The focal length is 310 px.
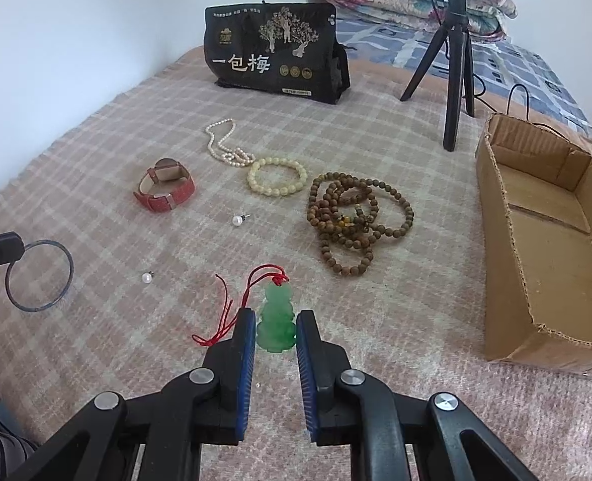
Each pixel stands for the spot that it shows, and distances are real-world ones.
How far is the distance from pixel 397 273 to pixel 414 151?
17.5 cm

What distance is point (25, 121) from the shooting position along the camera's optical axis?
1.148 feet

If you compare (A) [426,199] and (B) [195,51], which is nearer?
(A) [426,199]

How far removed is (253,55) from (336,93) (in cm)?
14.4

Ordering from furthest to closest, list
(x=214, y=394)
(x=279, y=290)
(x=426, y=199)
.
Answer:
1. (x=426, y=199)
2. (x=279, y=290)
3. (x=214, y=394)

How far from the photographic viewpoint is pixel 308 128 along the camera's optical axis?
0.366m

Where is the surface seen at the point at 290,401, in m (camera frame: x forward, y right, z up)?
(0.171, -0.002, -0.098)

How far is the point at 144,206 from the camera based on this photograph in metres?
0.289

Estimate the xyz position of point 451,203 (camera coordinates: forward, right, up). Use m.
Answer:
(0.273, 0.152, 0.036)

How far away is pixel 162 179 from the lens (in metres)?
0.310

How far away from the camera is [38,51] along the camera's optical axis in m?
0.311

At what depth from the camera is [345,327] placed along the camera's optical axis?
0.202m

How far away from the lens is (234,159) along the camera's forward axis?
1.087 feet

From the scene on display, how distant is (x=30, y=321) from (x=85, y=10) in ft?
1.765

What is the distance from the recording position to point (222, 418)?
69 mm

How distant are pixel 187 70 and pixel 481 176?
0.588 metres

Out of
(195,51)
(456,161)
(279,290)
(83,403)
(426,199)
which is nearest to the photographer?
(279,290)

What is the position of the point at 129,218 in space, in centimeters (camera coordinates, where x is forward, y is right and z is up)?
(28.1, -16.9, 2.3)

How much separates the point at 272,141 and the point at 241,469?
324 mm

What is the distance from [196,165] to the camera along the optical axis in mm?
328

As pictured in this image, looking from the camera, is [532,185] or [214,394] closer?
[214,394]

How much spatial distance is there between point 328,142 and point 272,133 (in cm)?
7.0

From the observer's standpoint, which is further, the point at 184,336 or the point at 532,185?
the point at 532,185
